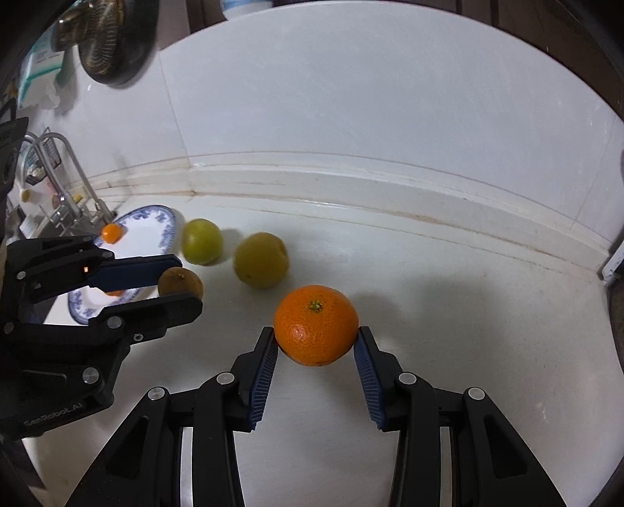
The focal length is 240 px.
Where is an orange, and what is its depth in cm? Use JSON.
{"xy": [315, 321], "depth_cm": 10.1}
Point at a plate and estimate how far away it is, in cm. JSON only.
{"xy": [150, 227], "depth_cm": 28.7}
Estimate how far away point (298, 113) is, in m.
0.222
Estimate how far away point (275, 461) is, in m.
0.123
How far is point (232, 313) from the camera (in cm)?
20.1
